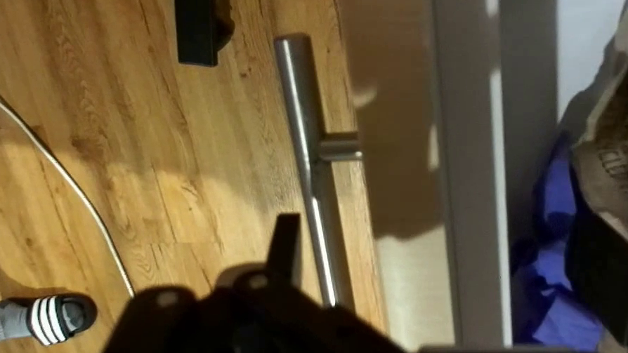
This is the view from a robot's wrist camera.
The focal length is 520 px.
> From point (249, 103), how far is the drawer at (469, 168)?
About 35.2 inches, straight-line.
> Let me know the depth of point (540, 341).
About 7.3 inches from the camera.
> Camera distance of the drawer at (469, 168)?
That's 5.7 inches.
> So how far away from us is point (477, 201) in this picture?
5.8 inches from the camera.
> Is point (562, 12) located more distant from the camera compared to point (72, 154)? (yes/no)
no
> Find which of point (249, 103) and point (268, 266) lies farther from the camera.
Point (249, 103), by depth.
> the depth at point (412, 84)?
Its depth is about 4.7 inches.
